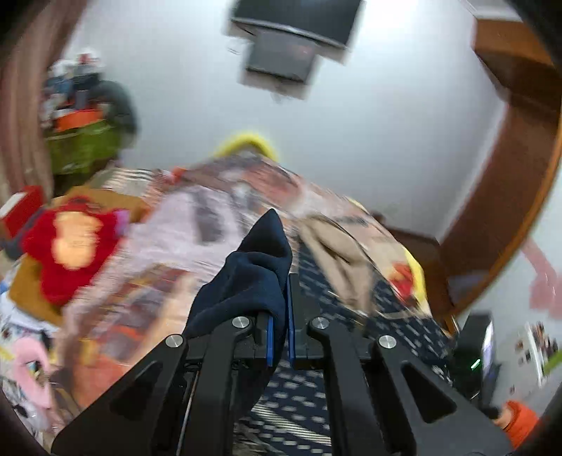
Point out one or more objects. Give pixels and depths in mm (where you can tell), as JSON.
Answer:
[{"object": "beige garment", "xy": [337, 252], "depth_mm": 433}, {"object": "red plush toy", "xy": [70, 245]}, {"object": "navy patterned garment", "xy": [355, 315], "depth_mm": 337}]

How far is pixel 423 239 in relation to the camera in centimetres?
196.4

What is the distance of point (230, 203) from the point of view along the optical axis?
0.551 meters

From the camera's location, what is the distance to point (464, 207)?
5.315ft

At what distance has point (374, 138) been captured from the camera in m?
1.357

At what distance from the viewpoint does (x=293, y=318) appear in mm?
82

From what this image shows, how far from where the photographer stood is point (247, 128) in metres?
1.284

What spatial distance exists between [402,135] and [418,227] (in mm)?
1031

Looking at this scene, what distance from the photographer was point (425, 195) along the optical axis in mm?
1669

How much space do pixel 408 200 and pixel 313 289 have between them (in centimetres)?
176.1

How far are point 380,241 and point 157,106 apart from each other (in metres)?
1.496

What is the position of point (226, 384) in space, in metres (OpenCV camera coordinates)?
(-0.016, 0.045, 0.048)

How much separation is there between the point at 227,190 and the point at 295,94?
3.159ft

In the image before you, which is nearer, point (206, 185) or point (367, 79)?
point (206, 185)

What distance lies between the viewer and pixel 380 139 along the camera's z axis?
1.364 meters

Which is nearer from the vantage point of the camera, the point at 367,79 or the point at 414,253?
the point at 367,79

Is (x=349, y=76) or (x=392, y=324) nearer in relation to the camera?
(x=392, y=324)

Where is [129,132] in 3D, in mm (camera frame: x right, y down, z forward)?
(-1109, -682, 1156)
